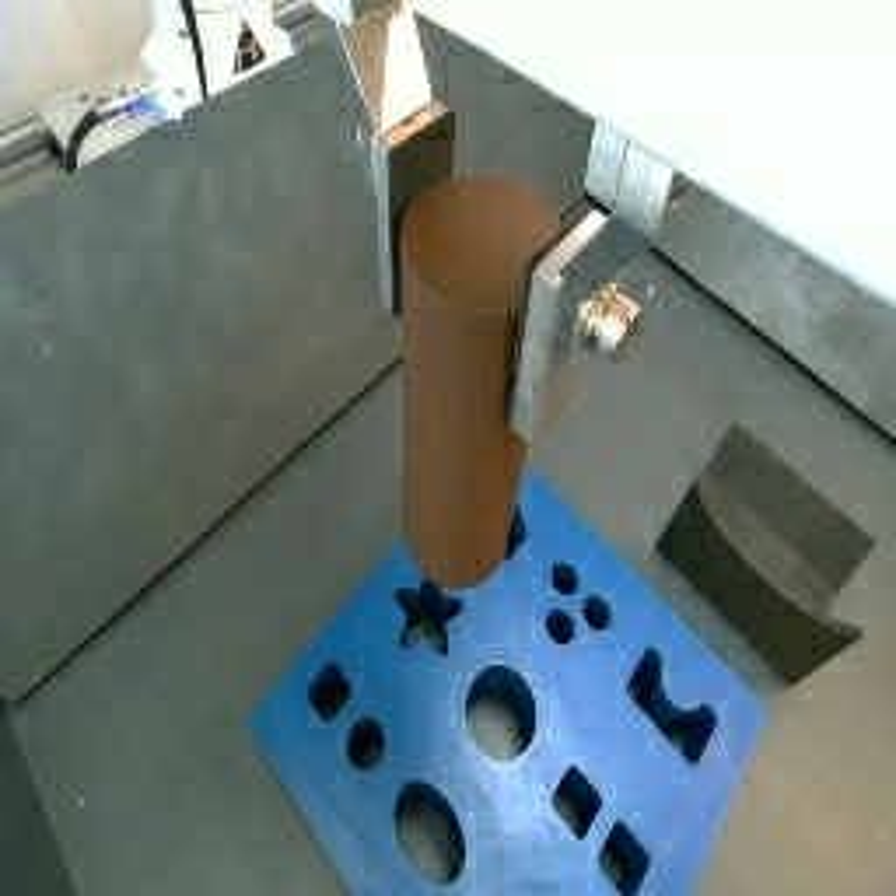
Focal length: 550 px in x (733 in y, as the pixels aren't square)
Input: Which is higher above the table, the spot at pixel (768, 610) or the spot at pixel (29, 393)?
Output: the spot at pixel (29, 393)
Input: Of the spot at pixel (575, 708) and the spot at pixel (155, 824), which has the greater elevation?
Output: the spot at pixel (575, 708)
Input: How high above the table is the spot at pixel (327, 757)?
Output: roughly 0.050 m
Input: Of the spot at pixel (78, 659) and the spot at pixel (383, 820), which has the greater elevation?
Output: the spot at pixel (383, 820)
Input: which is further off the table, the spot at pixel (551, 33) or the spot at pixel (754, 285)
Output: the spot at pixel (551, 33)
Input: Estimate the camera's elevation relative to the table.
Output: roughly 0.386 m
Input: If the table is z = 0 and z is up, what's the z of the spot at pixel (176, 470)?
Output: roughly 0.037 m
